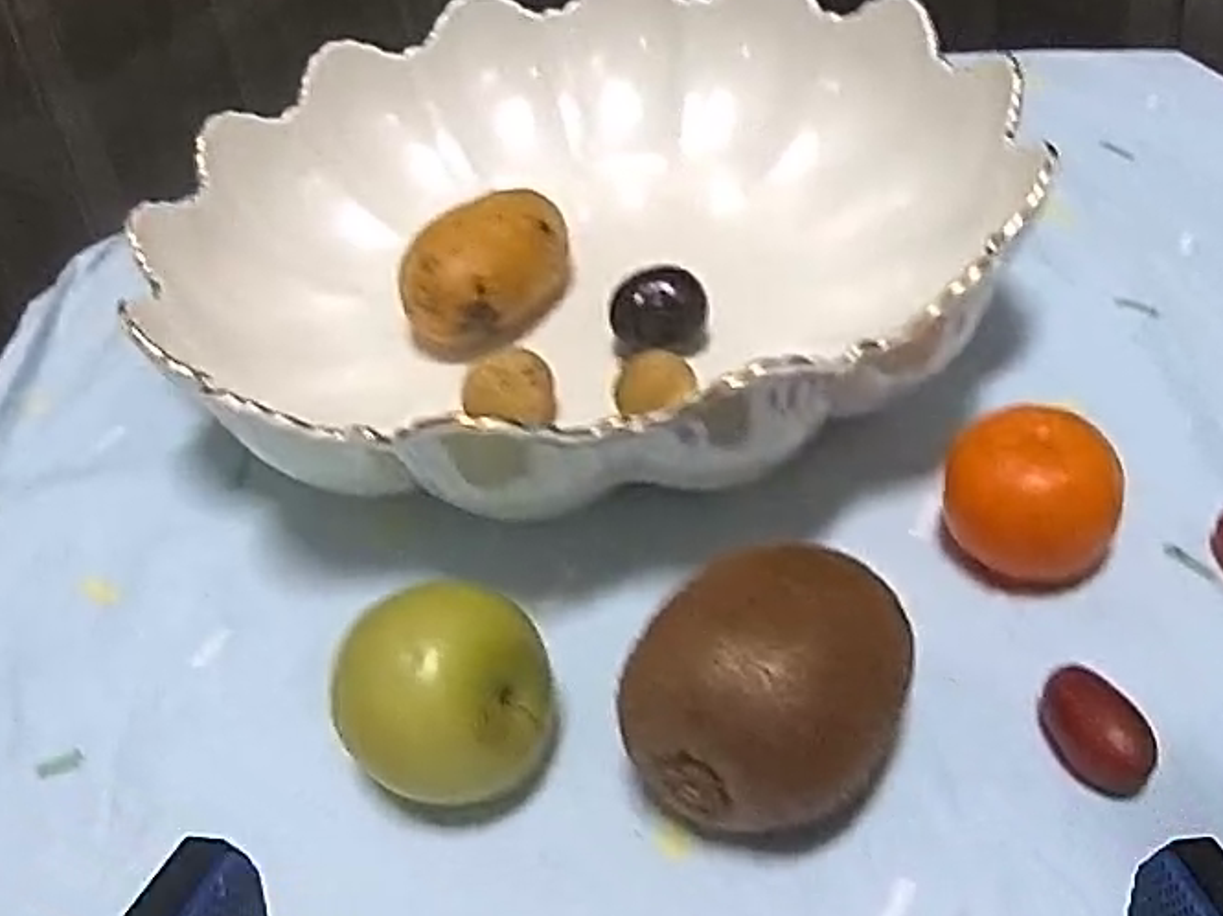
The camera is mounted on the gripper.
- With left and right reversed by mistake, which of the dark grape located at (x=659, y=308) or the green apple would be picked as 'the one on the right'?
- The green apple
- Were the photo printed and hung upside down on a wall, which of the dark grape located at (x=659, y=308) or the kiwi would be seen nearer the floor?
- The dark grape
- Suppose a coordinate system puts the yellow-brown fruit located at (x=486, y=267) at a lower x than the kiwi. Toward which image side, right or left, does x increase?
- Right
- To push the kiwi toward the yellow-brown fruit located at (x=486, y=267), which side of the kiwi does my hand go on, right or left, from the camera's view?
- Right
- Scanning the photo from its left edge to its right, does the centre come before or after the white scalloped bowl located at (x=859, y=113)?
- Before
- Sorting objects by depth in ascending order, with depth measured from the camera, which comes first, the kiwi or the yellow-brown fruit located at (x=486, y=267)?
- The kiwi
